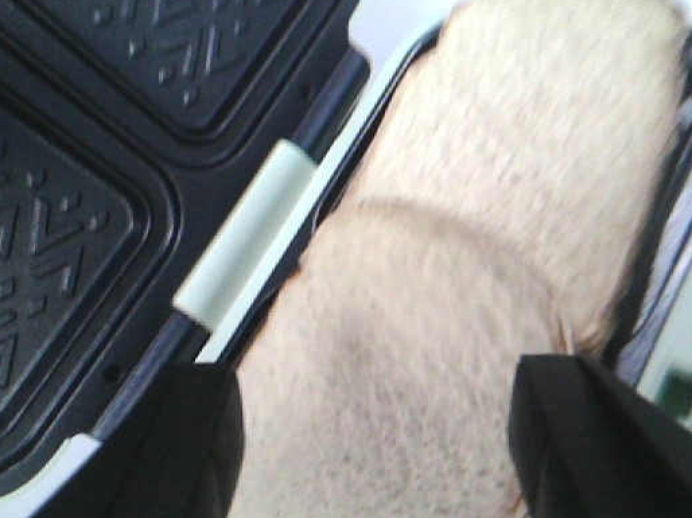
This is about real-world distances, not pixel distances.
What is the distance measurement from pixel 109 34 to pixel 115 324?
0.099m

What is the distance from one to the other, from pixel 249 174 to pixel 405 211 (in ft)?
0.285

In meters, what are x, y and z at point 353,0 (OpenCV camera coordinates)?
(0.003, -0.110, 0.278)

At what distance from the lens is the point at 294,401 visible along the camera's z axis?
19.5 cm

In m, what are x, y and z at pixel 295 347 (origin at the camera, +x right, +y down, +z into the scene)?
(-0.015, 0.027, 0.202)

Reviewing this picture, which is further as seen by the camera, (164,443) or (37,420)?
(37,420)

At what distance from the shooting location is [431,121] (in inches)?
9.44

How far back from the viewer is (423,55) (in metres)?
0.259

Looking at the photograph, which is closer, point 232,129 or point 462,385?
point 462,385

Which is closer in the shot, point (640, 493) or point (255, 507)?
point (640, 493)

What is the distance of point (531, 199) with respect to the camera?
203mm

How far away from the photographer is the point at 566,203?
0.196m

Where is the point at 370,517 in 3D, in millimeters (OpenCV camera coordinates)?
(6, 64, 170)

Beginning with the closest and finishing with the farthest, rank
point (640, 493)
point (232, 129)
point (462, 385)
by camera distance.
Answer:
point (640, 493) < point (462, 385) < point (232, 129)

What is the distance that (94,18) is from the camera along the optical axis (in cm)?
21.4

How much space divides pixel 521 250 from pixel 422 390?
5.4cm

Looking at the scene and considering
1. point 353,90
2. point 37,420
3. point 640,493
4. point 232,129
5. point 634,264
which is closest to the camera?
point 640,493

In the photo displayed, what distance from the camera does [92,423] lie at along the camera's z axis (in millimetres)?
236

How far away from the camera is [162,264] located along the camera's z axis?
0.809 ft

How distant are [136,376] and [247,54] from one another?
0.127 m

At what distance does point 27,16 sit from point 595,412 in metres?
0.194

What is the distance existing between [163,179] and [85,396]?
79 millimetres

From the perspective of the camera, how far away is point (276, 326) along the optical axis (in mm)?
209
